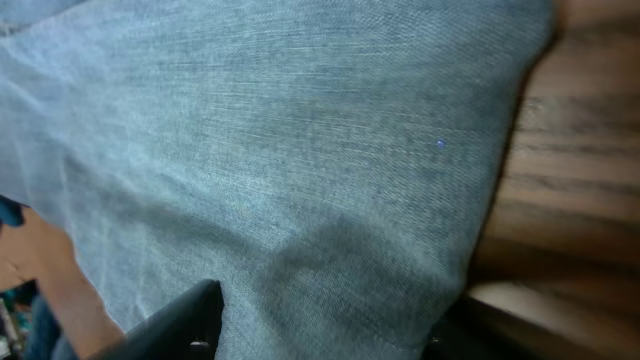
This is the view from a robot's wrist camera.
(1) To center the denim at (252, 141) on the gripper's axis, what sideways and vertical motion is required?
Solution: 0.9 in to the left, 1.3 in up
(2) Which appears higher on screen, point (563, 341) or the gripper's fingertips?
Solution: the gripper's fingertips
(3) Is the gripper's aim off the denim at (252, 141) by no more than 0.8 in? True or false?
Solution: false
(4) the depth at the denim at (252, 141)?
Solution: ~4.7 in
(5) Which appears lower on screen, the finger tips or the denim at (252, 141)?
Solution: the finger tips
